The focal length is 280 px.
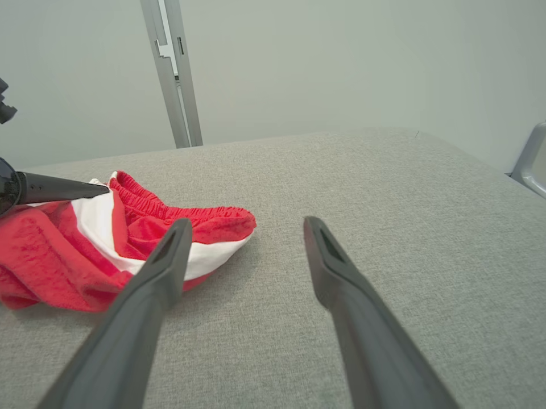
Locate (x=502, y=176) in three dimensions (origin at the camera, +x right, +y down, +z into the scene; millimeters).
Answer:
(276, -33, 368)

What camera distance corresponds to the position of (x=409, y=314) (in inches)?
8.16

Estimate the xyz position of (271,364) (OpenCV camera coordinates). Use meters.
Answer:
(-0.001, 0.101, 0.177)

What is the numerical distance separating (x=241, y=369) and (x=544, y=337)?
19.9cm

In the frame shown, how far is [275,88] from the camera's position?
700mm

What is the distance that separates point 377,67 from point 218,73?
38.3 cm

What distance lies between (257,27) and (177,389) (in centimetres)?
68.1

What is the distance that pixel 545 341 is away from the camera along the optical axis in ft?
0.64

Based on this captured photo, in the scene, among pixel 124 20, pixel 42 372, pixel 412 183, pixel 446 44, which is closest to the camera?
pixel 42 372

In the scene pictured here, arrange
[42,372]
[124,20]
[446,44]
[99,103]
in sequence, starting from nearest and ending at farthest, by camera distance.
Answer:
1. [42,372]
2. [124,20]
3. [99,103]
4. [446,44]

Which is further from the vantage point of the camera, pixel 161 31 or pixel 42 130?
pixel 42 130

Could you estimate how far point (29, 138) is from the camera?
25.30 inches

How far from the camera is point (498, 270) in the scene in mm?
239

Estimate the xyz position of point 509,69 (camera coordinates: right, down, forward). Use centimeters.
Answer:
(59.0, -33.9, 74.8)

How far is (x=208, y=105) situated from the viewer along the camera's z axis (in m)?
0.70

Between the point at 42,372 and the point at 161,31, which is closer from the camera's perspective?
the point at 42,372

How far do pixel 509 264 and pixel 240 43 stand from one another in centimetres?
62.5

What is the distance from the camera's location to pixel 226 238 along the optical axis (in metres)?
0.21

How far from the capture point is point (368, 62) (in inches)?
27.41

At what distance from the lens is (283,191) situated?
0.32 m

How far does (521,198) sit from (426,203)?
10.8 centimetres

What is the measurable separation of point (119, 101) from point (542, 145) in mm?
1151
